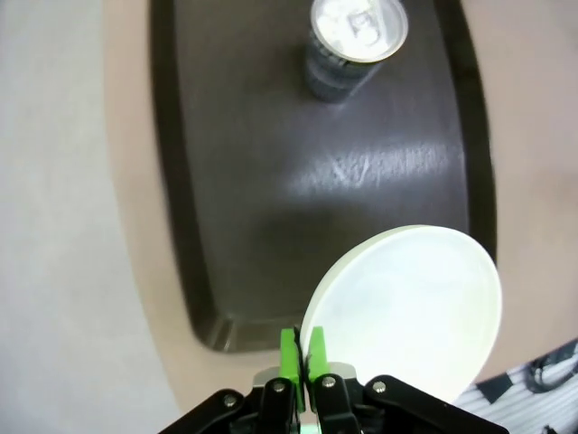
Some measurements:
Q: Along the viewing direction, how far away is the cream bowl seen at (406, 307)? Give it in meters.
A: 0.151
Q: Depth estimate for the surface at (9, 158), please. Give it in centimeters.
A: 28.0
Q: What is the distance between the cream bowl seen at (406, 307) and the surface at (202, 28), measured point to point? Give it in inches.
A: 10.8
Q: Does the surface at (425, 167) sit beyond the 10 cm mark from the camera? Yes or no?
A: yes
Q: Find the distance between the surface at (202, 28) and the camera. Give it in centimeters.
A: 25.4
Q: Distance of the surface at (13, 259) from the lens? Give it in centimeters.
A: 30.4
